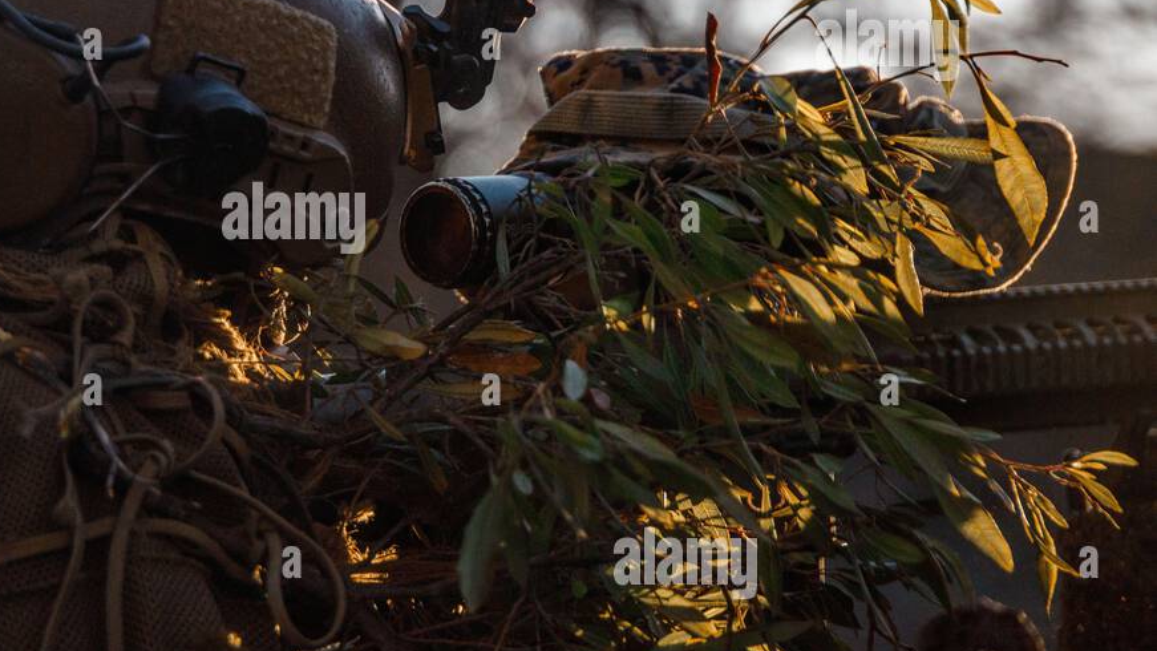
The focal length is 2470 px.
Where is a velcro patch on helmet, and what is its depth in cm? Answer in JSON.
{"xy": [249, 45], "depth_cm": 92.9}
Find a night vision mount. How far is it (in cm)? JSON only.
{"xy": [464, 36], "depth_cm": 101.5}
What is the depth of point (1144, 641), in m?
1.212
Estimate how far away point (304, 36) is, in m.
0.945
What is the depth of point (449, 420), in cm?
87.8
